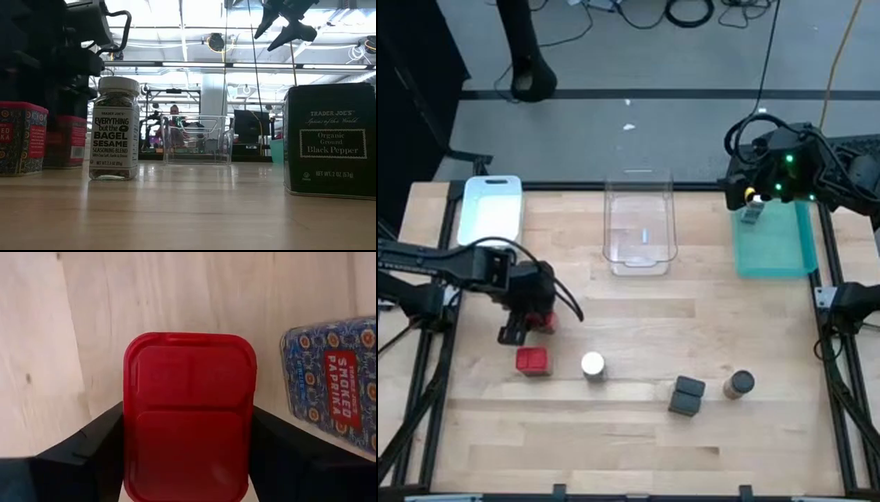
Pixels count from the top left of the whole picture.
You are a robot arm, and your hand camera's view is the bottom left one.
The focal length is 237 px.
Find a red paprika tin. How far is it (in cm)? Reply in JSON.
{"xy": [187, 415], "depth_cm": 8.2}
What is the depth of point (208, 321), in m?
0.161
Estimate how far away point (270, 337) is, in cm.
16.2
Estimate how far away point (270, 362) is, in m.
0.164
